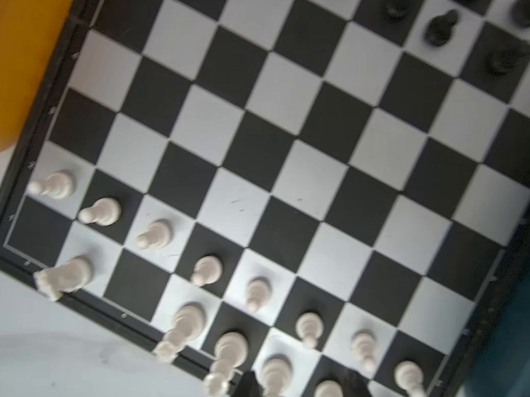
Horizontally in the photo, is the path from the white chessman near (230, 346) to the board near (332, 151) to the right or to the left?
right
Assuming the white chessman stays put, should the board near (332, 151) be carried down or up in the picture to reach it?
down
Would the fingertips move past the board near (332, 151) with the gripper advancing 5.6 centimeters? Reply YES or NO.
NO
